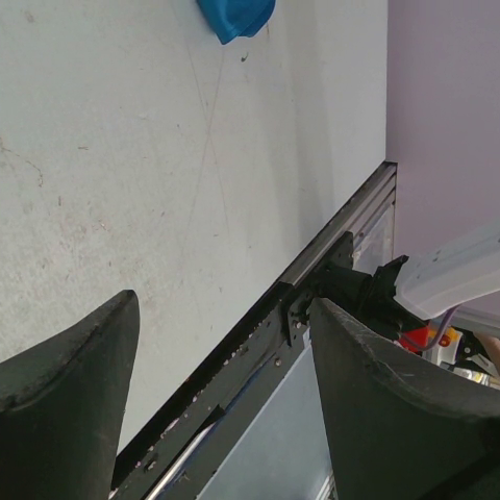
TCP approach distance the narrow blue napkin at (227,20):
27.0 centimeters
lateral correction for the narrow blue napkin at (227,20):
0.2 centimeters right
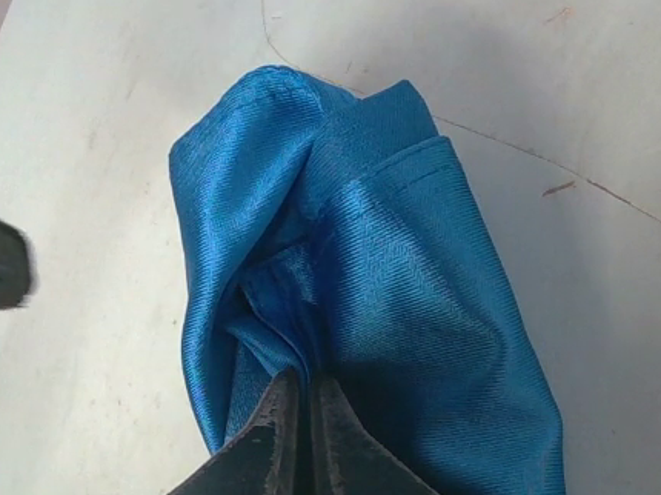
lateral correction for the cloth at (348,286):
0.8 centimeters right
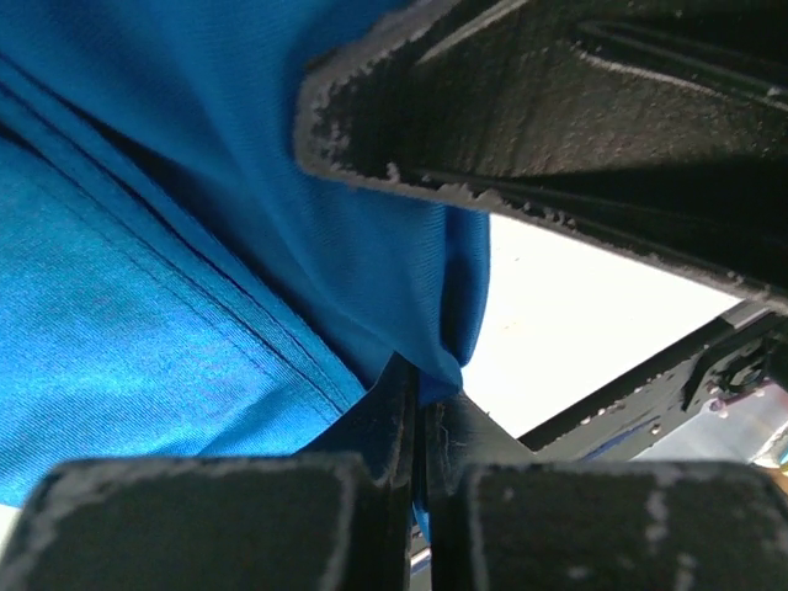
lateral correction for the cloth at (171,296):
6.5 centimeters left
